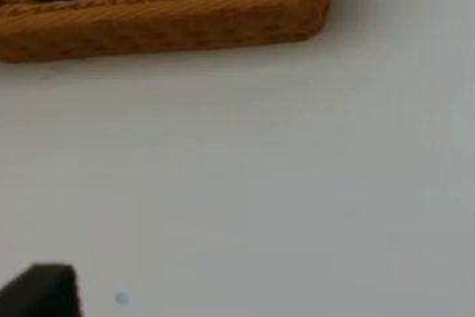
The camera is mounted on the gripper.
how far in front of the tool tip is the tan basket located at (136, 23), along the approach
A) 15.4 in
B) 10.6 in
A) 15.4 in
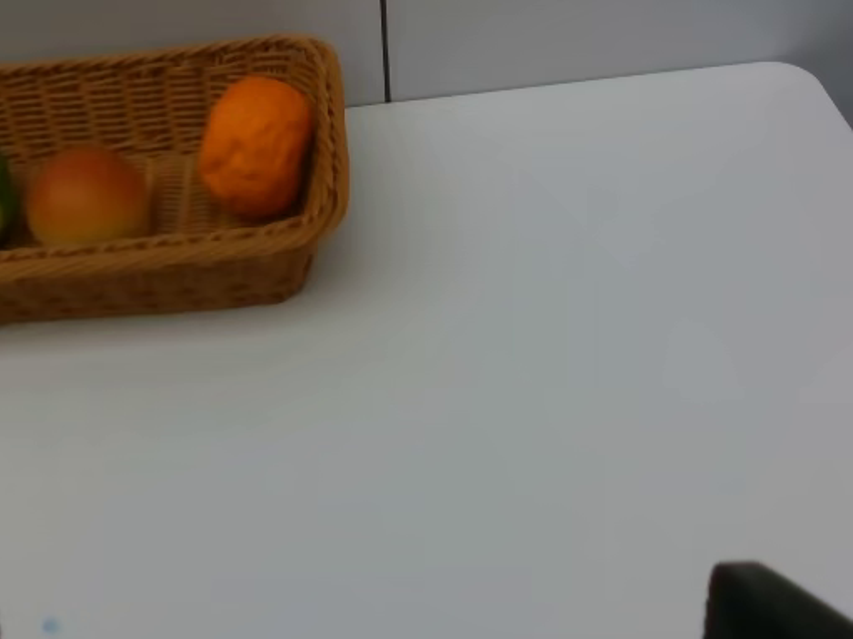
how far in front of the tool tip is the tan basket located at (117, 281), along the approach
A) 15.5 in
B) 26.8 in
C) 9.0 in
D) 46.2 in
A) 15.5 in
